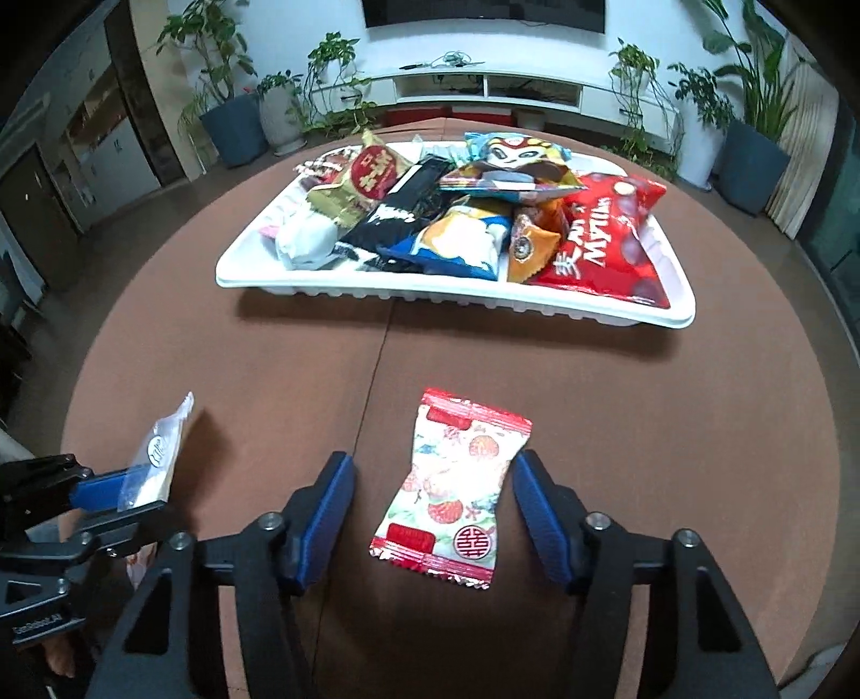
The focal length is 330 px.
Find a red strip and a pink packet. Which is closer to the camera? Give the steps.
Red strip: at (437, 399), depth ≈ 13.5 cm
Pink packet: at (437, 527), depth ≈ 10.7 cm
Comparison: 10.7 < 13.5
Closer to the camera: pink packet
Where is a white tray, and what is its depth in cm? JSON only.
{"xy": [249, 263], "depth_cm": 17.4}
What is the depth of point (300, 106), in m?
1.395
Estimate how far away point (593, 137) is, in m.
1.358
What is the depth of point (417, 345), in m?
0.155
